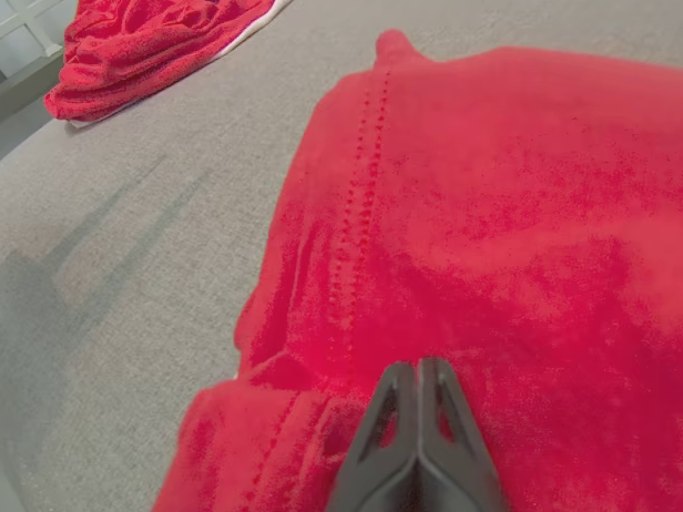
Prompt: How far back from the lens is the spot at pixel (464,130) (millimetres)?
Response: 118 mm or so.

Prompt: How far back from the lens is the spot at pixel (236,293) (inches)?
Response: Close to 7.4 in.

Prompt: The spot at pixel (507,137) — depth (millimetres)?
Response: It's 113 mm away.

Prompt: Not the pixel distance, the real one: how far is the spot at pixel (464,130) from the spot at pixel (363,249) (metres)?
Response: approx 0.033 m

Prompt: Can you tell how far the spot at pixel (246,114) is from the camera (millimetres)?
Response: Approximately 284 mm.

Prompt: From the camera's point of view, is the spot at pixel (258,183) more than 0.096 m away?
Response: Yes

